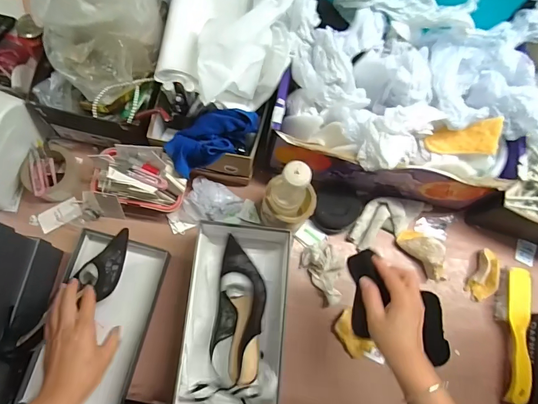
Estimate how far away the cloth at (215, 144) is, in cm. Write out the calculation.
Endpoints: (169, 158), (258, 116)
Actual span ≈ 16.8 cm
Span in pixels = sqrt((258 - 169)^2 + (158 - 116)^2) = 98 px
Focal length ≈ 340 px
Depth = focal length * actual span / span in pixels = 340 * 16.8 / 98 = 58.3 cm
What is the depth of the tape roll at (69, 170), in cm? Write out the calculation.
Endpoints: (20, 169), (93, 169)
Actual span ≈ 14.2 cm
Span in pixels = 93 - 20 = 73 px
Depth = focal length * actual span / span in pixels = 340 * 14.2 / 73 = 66.1 cm
